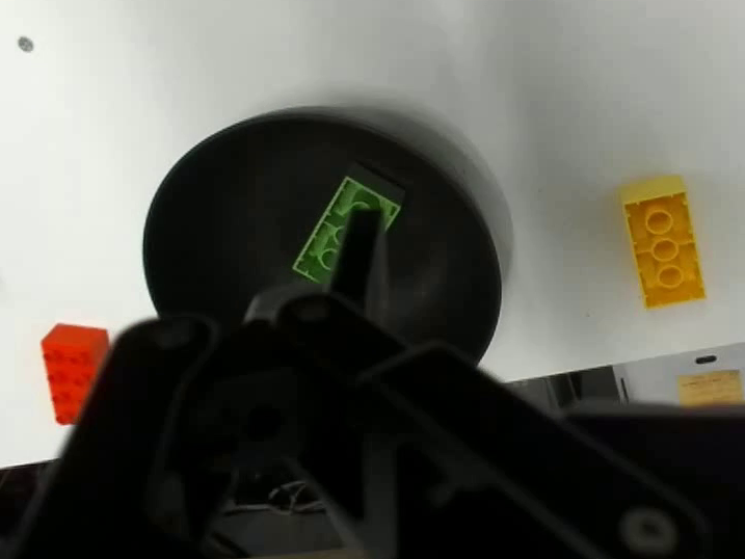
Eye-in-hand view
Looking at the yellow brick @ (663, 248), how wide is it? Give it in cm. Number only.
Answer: 3.3
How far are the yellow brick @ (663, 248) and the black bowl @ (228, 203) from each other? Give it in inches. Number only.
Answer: 8.9
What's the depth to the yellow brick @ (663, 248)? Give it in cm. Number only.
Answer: 39.4
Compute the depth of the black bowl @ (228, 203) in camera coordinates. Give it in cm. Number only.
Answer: 39.5
